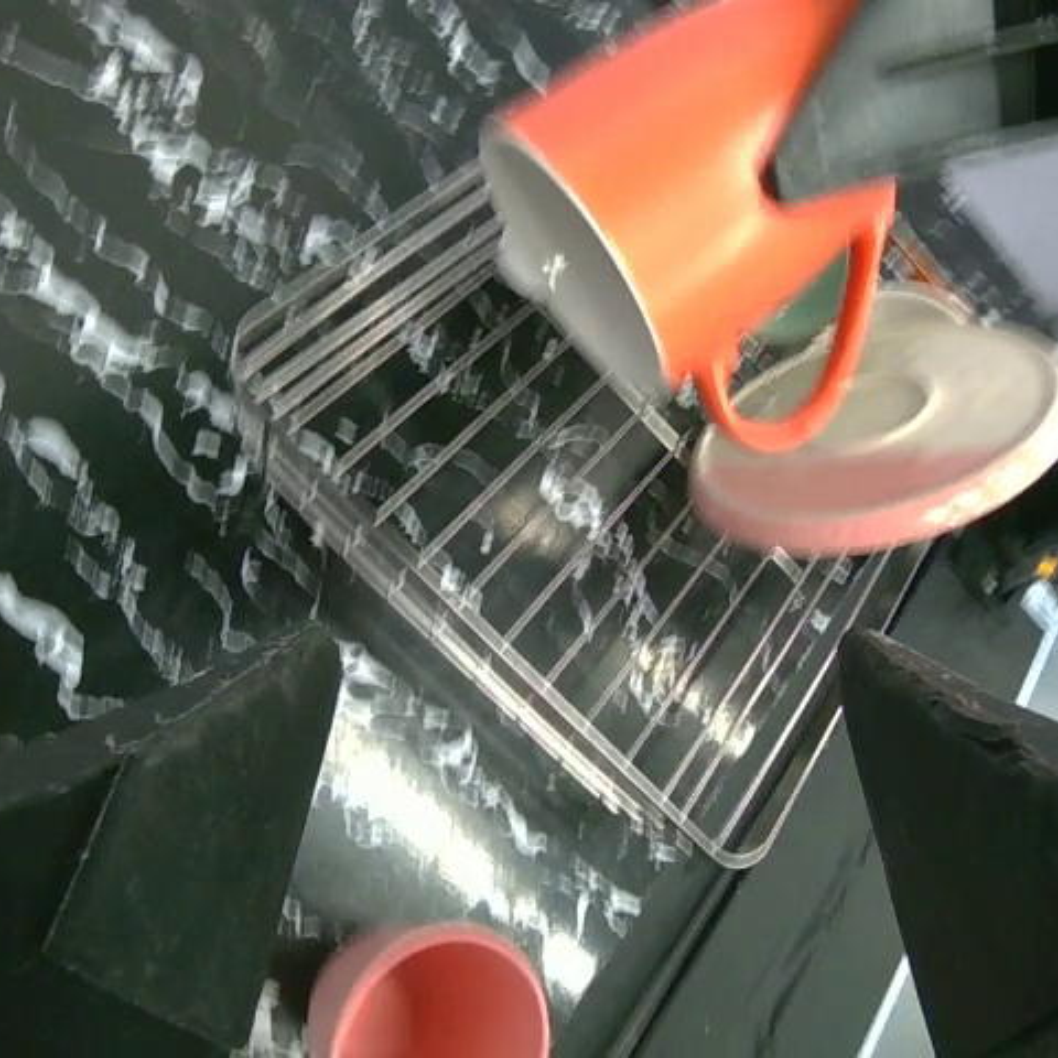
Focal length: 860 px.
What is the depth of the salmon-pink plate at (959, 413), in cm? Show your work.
True size ≈ 19.4 cm
Edge pixels: (736, 540), (1051, 344)
Size in pixels = sqrt((1051 - 736)^2 + (540 - 344)^2) = 371 px
Distance = focal length * true size / size in pixels = 860 * 19.4 / 371 = 45.0 cm
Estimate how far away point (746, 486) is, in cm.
45.6
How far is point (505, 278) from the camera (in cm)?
53.7
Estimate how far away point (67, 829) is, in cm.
7.3
